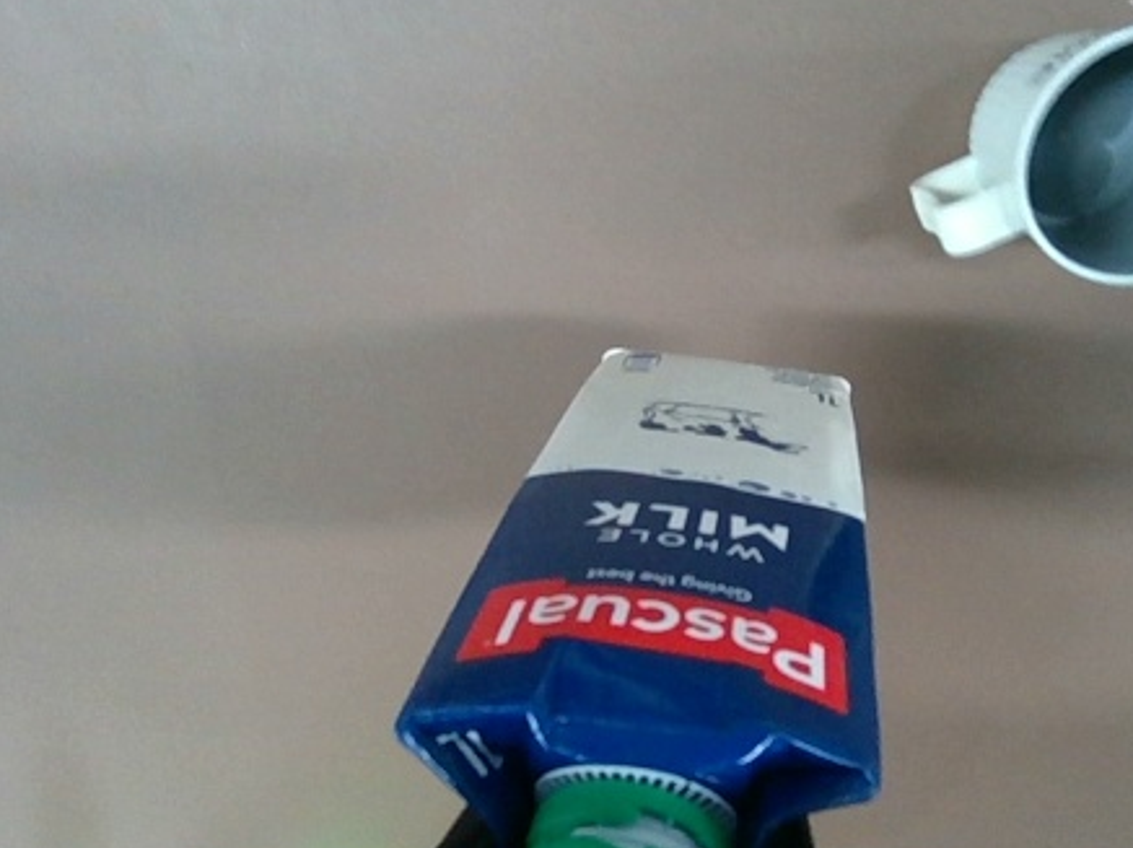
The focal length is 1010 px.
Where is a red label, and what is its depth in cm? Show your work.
Location: (784, 647)
Edges: (478, 614), (842, 664)
Span in pixels = sqrt((842 - 478)**2 + (664 - 614)**2) = 367 px
Actual span ~ 5.4 cm
Depth = focal length * actual span / span in pixels = 1010 * 5.4 / 367 = 14.9 cm
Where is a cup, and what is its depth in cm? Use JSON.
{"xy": [1123, 143], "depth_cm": 40.7}
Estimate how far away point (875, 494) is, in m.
0.480
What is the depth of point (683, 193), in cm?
42.7
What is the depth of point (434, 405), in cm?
47.3
